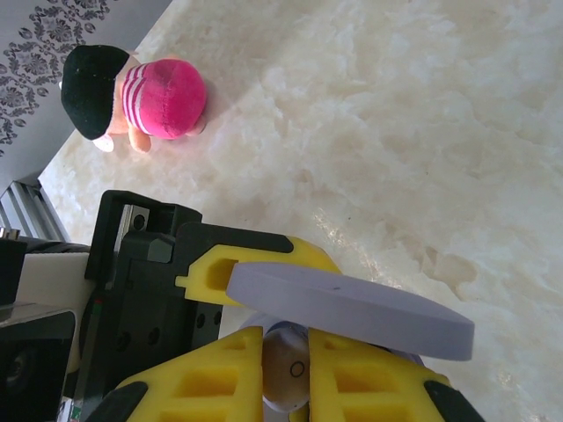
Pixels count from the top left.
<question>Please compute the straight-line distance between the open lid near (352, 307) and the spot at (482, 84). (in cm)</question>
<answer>29.3 cm</answer>
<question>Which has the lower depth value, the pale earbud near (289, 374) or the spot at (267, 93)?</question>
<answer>The pale earbud near (289, 374)</answer>
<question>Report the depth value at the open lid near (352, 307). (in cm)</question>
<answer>6.7 cm</answer>
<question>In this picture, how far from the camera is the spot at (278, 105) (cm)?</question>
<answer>37.0 cm</answer>
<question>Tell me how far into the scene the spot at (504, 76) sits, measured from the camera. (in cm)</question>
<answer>27.8 cm</answer>
